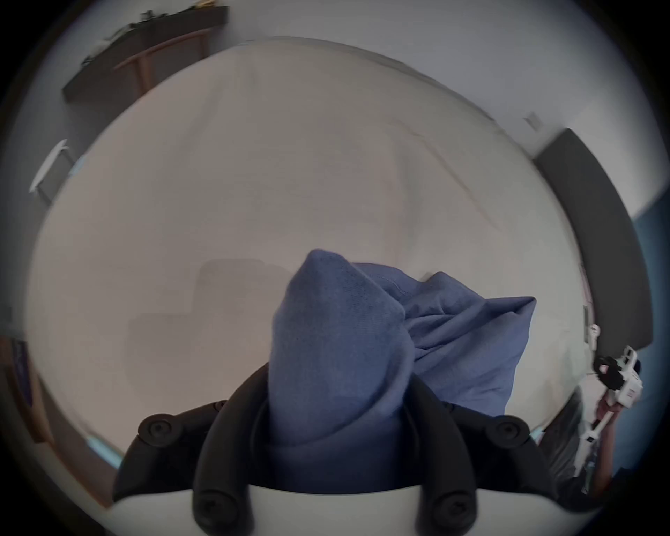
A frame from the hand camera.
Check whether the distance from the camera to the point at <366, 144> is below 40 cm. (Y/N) Y
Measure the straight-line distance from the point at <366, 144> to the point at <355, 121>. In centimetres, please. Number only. 5.6
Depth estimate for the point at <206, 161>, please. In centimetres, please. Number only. 17.6
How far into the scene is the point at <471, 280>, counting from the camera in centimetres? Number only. 18.3
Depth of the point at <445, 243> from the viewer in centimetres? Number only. 19.0
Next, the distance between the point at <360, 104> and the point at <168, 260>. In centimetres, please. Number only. 35.1
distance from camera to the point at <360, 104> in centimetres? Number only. 25.4
